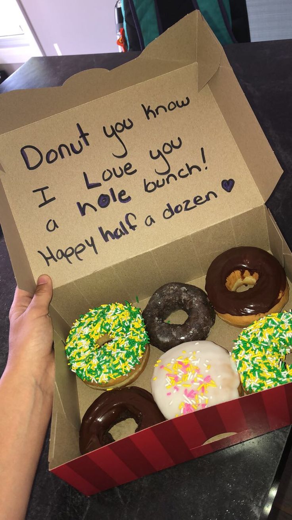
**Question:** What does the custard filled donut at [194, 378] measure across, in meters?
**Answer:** My estimate is 0.085 m.

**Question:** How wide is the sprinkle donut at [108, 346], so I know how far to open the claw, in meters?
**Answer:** Close to 0.087 m.

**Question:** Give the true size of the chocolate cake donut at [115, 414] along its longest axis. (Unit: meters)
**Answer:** It measures roughly 0.081 m.

